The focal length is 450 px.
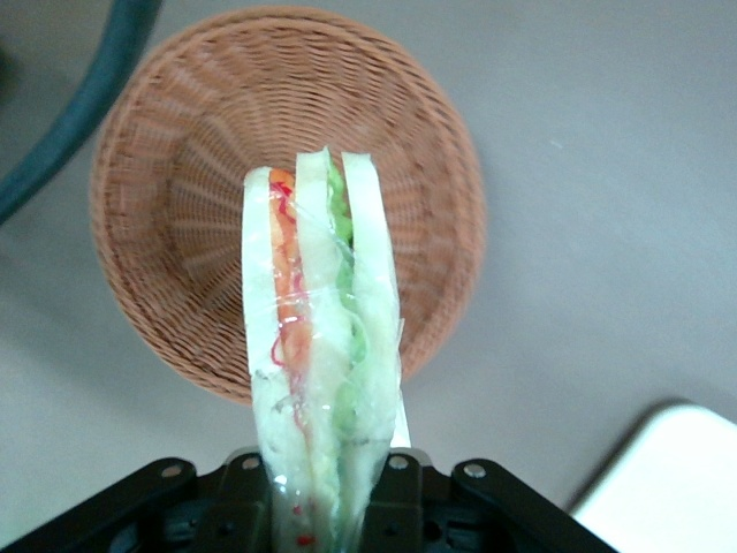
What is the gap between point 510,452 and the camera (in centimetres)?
39.9

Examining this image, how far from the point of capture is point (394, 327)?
0.131 meters

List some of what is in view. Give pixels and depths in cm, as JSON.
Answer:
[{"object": "sandwich", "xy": [319, 346], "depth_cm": 12.0}, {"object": "tray", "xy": [668, 484], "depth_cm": 38.7}, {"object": "basket", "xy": [173, 184], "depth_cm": 36.7}]

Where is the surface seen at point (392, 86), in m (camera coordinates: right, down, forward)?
(0.014, -0.134, 0.304)

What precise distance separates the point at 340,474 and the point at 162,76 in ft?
1.033

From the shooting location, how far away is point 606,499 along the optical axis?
0.395 m

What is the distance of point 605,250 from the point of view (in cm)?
35.0

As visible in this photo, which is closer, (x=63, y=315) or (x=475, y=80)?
(x=475, y=80)

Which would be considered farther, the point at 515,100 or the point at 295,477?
the point at 515,100

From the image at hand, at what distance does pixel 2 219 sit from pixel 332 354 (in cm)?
44.1

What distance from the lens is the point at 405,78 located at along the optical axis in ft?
0.946

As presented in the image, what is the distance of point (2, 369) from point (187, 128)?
1.044ft

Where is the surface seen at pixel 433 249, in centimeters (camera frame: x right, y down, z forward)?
(4.7, -2.5, 34.0)

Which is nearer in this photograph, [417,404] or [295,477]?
[295,477]

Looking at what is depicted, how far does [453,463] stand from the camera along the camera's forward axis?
1.341ft

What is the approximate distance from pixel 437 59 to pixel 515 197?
12.0 centimetres

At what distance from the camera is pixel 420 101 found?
290 millimetres

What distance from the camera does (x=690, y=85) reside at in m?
0.317
